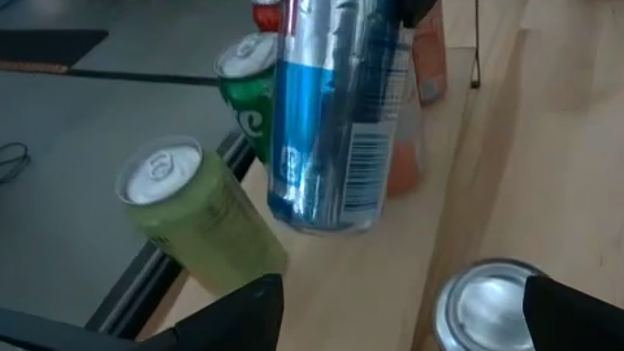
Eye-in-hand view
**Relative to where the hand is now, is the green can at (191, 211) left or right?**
The side of the gripper that the green can at (191, 211) is on is the left.

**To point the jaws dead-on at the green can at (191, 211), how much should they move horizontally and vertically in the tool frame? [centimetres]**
Aligning the claw with the green can at (191, 211) in the end effector's frame takes 11.4 cm left and 2.1 cm down.

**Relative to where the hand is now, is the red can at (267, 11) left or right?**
The side of the gripper that the red can at (267, 11) is on is the left.

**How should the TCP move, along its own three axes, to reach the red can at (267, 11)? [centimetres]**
Using the gripper's own axes, the move from the fingertips to the red can at (267, 11) is 9.7 cm left, 10.3 cm up and 29.2 cm forward.

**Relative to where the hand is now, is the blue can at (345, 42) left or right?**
The side of the gripper that the blue can at (345, 42) is on is the left.

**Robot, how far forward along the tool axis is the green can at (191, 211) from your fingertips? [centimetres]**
Along the tool axis, the green can at (191, 211) sits beyond the tool tip by 13.5 cm.

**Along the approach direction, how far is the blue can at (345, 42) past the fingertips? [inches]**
Along the gripper's pointing direction, the blue can at (345, 42) lies ahead of the fingertips by 2.4 in.

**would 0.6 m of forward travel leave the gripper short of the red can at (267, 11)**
Nope.

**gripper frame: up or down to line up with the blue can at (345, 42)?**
In gripper coordinates, the vertical direction toward the blue can at (345, 42) is up.

